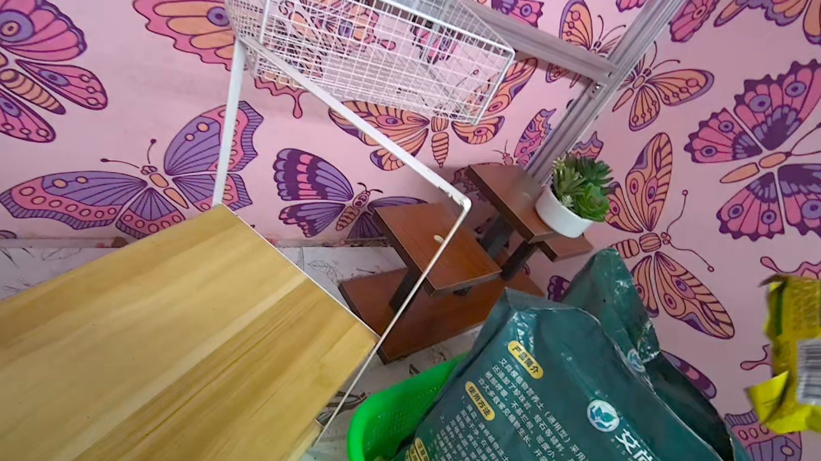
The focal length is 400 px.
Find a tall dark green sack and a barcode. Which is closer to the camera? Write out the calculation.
Tall dark green sack: pixel (564, 405), depth: about 27.9 cm
Barcode: pixel (819, 369), depth: about 24.0 cm
Depths: 24.0 < 27.9
Closer to the camera: barcode
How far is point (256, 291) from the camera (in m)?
0.339
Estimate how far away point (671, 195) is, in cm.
67.8
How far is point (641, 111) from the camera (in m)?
0.708
